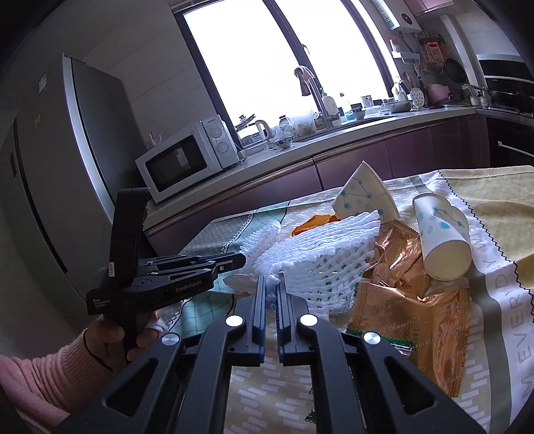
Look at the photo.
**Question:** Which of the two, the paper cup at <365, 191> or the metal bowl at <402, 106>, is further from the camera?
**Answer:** metal bowl

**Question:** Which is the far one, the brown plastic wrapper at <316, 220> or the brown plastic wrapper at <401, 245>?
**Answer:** brown plastic wrapper at <316, 220>

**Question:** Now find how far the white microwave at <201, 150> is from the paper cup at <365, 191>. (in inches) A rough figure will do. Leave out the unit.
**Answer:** 30

